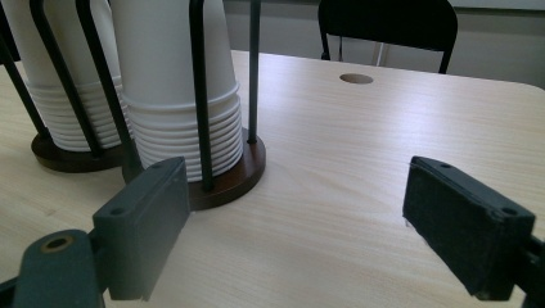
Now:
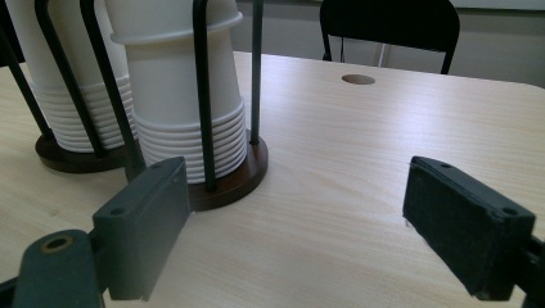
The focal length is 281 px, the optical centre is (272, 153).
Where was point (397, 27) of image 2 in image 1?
[396, 27]
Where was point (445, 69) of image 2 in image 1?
[443, 69]
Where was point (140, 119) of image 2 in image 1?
[136, 118]
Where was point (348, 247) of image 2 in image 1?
[346, 246]
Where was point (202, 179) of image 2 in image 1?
[198, 177]
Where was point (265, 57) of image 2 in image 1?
[263, 55]
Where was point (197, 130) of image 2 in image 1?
[193, 128]
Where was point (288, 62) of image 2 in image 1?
[286, 61]
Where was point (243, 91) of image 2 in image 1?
[240, 90]
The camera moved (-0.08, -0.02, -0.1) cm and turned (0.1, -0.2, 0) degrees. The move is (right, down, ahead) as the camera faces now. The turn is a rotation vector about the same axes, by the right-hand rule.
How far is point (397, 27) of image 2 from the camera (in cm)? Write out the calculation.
Match in image 1: (396, 27)
Lens distortion: small
Without the rotation = (396, 27) rotated by (-0.1, 0.2, 0) degrees = (397, 27)
Shift in x = 397 − 397 = 0 px, too small to triangulate
Depth by eye ≈ 84.8 cm
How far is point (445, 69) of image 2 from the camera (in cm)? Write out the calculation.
Match in image 1: (443, 69)
Lens distortion: small
Without the rotation = (443, 69) rotated by (-0.1, 0.2, 0) degrees = (444, 69)
Shift in x = 444 − 445 = -1 px, too small to triangulate
Depth by eye ≈ 87.5 cm
